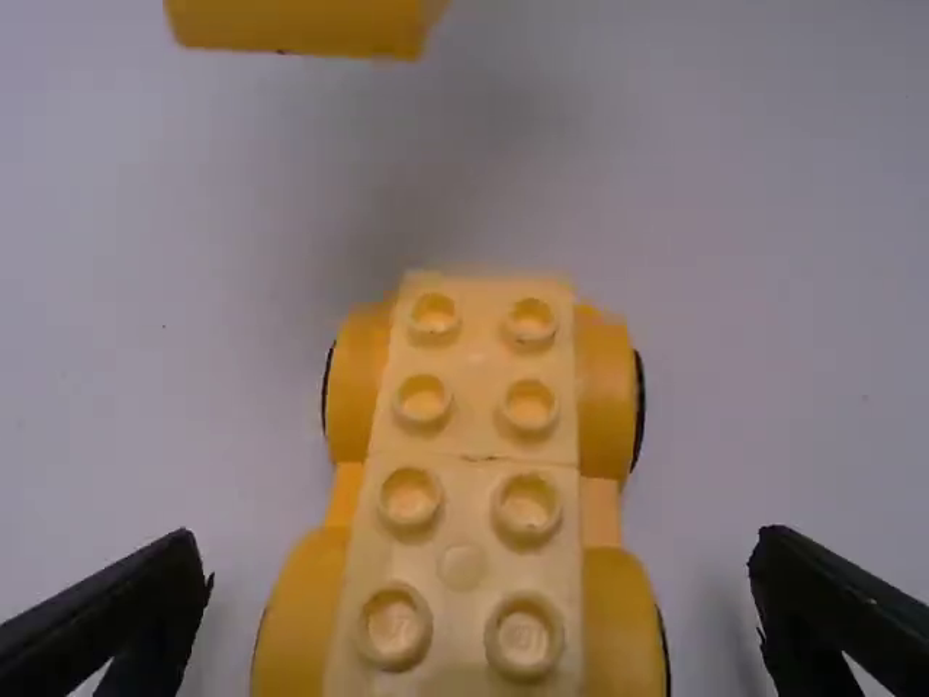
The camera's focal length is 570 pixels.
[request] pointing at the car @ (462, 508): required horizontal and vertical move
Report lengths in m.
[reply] Left 0.00 m, then up 0.02 m
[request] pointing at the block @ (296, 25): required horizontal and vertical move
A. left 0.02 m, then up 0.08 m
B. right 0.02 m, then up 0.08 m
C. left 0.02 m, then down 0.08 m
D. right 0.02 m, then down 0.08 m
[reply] A. left 0.02 m, then up 0.08 m
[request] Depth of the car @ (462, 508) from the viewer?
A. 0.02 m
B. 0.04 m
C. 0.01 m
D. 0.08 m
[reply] D. 0.08 m
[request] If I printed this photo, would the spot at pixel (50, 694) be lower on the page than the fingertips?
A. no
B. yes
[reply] B. yes
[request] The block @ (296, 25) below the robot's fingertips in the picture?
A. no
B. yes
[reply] A. no
